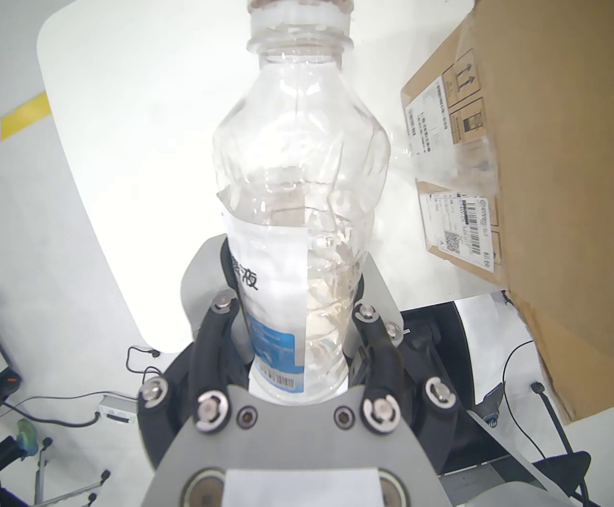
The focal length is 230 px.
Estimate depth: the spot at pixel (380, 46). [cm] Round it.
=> 29 cm
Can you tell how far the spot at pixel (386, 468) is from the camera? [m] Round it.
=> 0.05 m
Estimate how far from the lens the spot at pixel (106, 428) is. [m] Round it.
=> 1.36 m
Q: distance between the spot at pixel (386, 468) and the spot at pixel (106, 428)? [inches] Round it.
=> 83 in
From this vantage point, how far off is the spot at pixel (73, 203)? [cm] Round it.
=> 109 cm
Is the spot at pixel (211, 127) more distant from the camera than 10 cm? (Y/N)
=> Y
